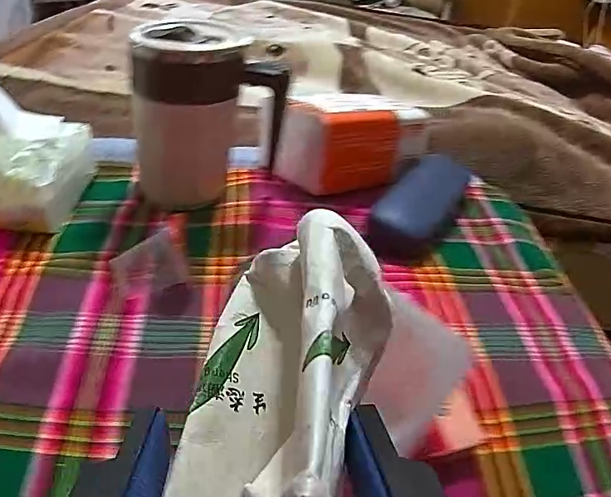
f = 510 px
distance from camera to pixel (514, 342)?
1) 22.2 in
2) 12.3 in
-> 2
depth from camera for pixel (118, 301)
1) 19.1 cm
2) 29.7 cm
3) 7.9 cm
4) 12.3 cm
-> 2
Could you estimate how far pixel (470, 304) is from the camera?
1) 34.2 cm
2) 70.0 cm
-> 1
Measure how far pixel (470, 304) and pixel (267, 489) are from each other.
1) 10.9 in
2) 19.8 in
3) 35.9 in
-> 1
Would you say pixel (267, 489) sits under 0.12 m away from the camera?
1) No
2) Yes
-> 2
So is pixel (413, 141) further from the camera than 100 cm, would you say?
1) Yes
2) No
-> 2
